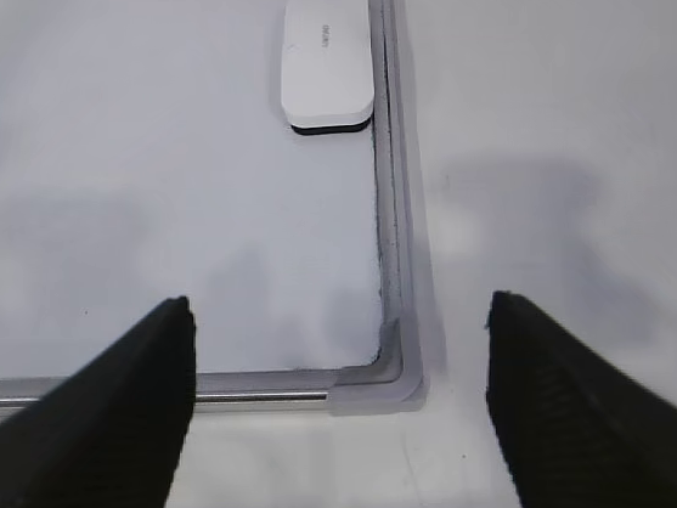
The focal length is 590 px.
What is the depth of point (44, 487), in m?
0.07
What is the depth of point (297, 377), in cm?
30.2
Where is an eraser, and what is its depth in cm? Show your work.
Position in the image: (327, 60)
Opposite edges: (280, 65), (373, 60)
Apparent size = sqrt((373 - 280)^2 + (65 - 60)^2) = 93 px
True size: about 6.2 cm
Depth = focal length * true size / apparent size = 590 * 6.2 / 93 = 39.3 cm
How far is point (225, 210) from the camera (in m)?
0.37
